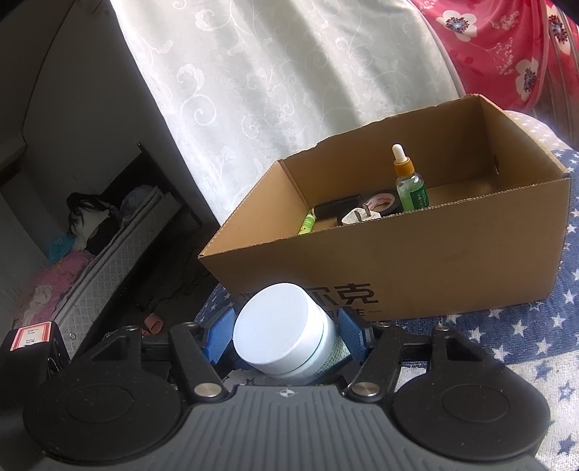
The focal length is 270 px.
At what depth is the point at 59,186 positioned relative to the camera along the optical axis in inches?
93.62

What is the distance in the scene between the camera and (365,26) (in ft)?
2.394

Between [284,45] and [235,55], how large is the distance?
34.4 centimetres

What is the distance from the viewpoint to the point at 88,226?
167.5cm

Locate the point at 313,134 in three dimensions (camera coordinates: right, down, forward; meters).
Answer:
(0.078, -0.350, 0.792)

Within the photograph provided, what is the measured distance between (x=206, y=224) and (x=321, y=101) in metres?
1.656

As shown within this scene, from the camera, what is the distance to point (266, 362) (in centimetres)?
10.0

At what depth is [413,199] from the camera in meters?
0.265

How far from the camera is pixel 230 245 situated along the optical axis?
0.287 metres

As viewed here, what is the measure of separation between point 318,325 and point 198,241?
6.737ft

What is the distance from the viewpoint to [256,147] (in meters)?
0.609

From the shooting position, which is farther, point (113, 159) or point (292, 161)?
point (113, 159)

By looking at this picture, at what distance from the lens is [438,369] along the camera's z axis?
0.060 meters

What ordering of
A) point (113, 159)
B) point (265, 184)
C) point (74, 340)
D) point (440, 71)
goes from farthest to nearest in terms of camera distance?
point (113, 159), point (74, 340), point (440, 71), point (265, 184)

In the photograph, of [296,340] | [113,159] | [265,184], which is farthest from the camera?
[113,159]

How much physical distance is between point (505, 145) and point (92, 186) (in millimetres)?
3162

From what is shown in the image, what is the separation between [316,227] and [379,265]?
228 mm

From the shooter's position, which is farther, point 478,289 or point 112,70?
point 112,70

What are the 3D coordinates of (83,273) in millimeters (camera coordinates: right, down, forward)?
(-1363, 178, 1419)

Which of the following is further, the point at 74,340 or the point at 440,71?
the point at 74,340

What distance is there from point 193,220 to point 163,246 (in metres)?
0.354

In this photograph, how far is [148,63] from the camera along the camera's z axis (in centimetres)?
35.4

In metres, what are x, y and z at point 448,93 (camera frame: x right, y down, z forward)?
(0.629, -0.603, 0.802)
